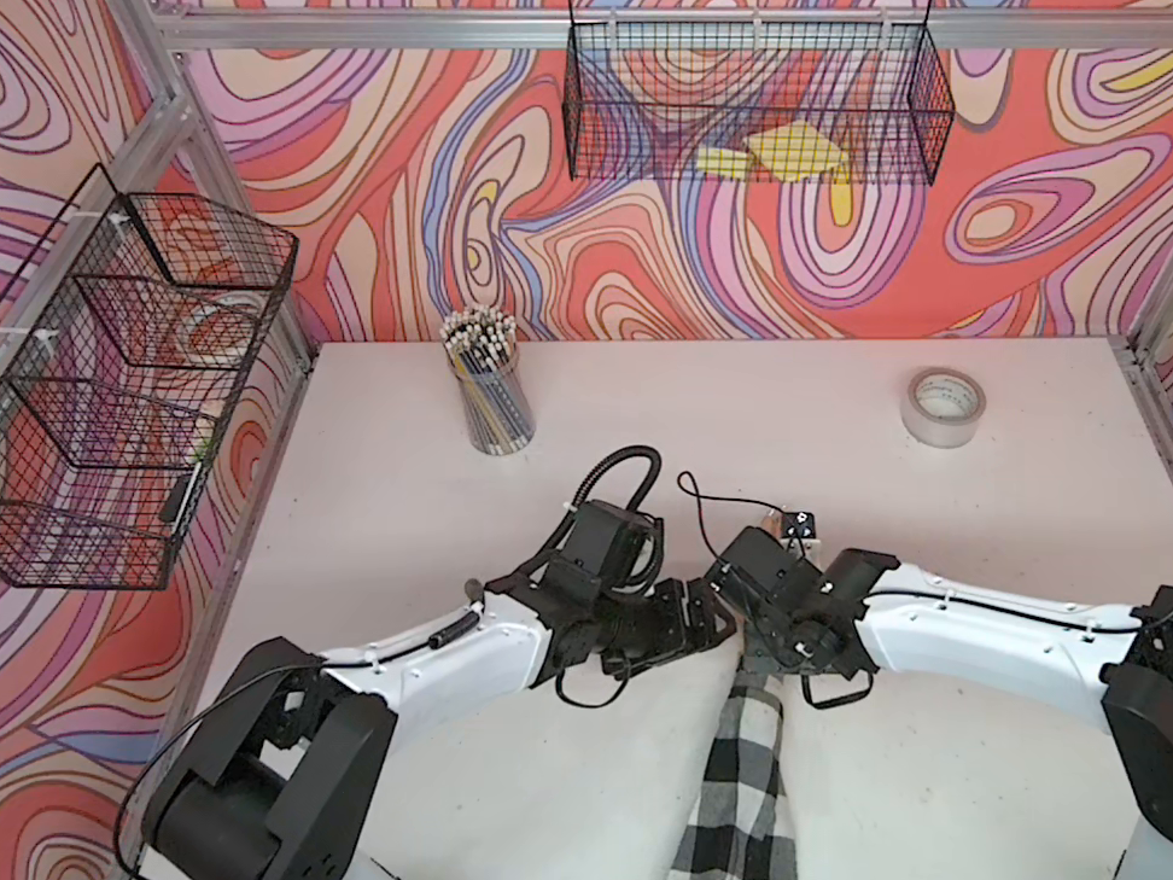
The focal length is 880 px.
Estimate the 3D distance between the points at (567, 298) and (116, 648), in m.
0.66
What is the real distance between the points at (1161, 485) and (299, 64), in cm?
112.1
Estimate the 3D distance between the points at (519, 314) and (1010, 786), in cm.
82.7
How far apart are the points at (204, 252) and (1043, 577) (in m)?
1.01
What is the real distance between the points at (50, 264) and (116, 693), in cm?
41.4
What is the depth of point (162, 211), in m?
0.94
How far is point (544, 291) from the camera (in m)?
1.20
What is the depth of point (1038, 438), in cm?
112.7
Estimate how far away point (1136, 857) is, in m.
0.57
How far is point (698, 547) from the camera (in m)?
0.71
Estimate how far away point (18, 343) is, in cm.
70.5
